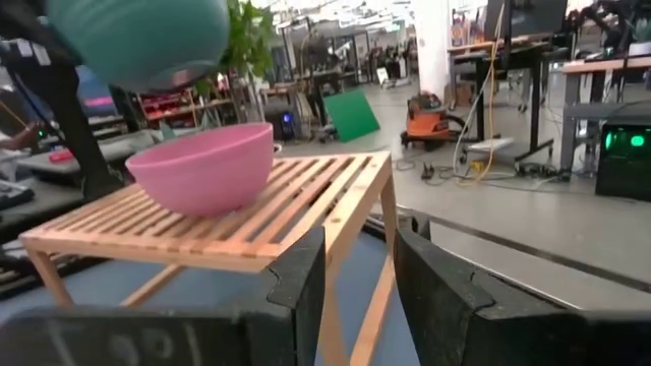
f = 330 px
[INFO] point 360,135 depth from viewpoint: 369 cm
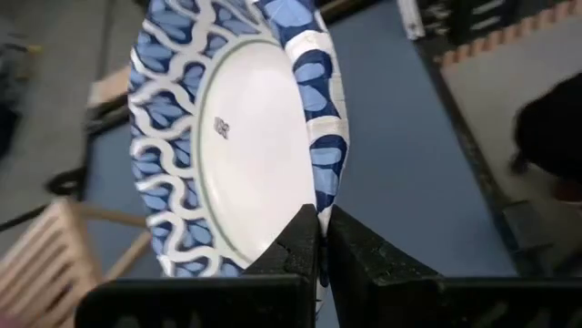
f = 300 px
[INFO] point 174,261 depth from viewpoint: 17 cm
